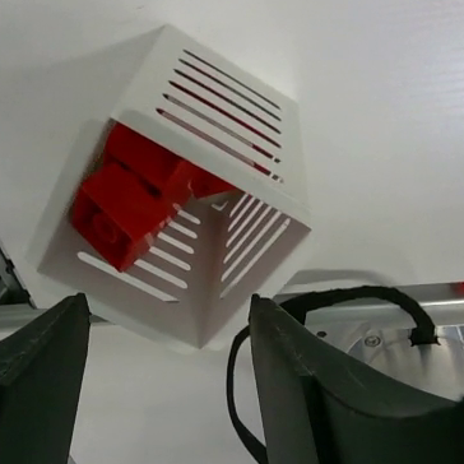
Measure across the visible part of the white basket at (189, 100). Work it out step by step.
Real size ≈ 12.7 cm
Edge pixels: (139, 331), (257, 80)
Size in pixels = sqrt((257 - 139)^2 + (331 - 80)^2) = 277 px
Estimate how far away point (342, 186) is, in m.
0.269
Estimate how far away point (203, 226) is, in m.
0.267
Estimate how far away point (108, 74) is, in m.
0.248
